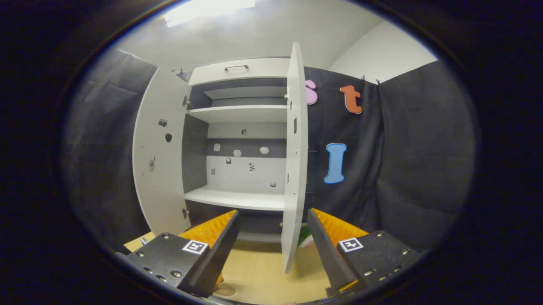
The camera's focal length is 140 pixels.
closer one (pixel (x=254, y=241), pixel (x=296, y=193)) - pixel (x=296, y=193)
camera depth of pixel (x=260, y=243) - 538 mm
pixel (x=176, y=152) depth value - 483 mm
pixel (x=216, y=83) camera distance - 541 mm
